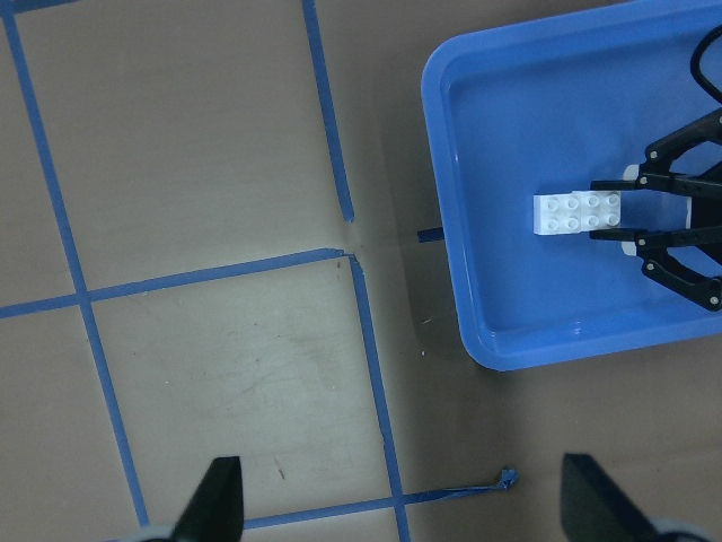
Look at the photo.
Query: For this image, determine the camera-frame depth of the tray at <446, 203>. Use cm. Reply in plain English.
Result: Depth: 41 centimeters.
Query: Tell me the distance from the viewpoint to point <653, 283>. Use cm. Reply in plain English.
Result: 45 centimeters.
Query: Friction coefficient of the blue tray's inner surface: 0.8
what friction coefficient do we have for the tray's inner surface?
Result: The tray's inner surface has a friction coefficient of 0.8.
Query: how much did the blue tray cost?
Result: can't tell from the photo
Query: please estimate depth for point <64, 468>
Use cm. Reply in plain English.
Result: It's roughly 48 centimeters from the lens.
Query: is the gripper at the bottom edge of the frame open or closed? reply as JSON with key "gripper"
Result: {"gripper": "open"}
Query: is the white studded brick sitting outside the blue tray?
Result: no, it's inside the tray
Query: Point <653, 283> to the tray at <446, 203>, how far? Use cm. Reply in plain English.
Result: ~20 centimeters
